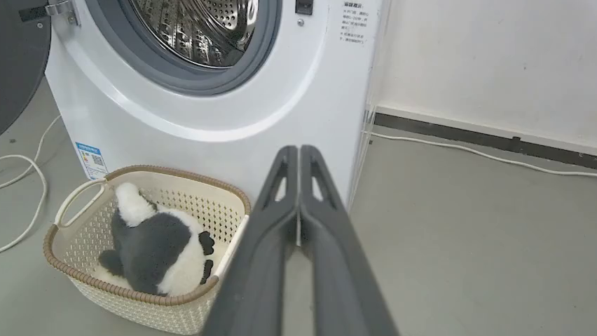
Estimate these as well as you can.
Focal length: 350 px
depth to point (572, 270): 69.7 cm
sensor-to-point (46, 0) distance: 49.4 cm
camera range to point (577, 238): 75.8 cm
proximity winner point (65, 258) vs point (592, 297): point (65, 258)
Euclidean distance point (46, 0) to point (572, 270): 106.3 cm
